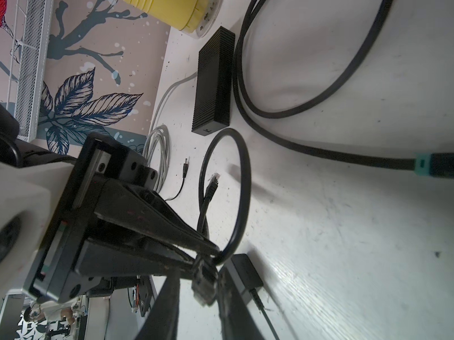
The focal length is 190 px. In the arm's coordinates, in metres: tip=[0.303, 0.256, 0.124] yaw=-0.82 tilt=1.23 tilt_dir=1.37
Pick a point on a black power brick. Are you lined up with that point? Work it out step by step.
Black power brick: at (211, 112)
Where the gripper would land if lowered straight down: (207, 275)
Offset right in the image ≈ -0.086 m (measured parallel to the ground, though from here the point appears right of the landing spot)
Offset up in the image ≈ 0.185 m
Image right, in the arm's axes = (cos(yaw), sin(yaw)) = (cos(-0.82), sin(-0.82)) = (0.682, -0.731)
Image up, in the arm's axes = (-sin(yaw), cos(yaw)) = (0.731, 0.682)
Move = offset right · image right + offset up · image up = -0.086 · (0.682, -0.731) + 0.185 · (0.731, 0.682) = (0.077, 0.189) m
Target = tip + move = (0.303, 0.256) + (0.077, 0.189) = (0.380, 0.445) m
Length of the move = √(0.077² + 0.189²) = 0.204 m
Lined up (within 0.02 m)? 0.204 ≥ 0.02, so no
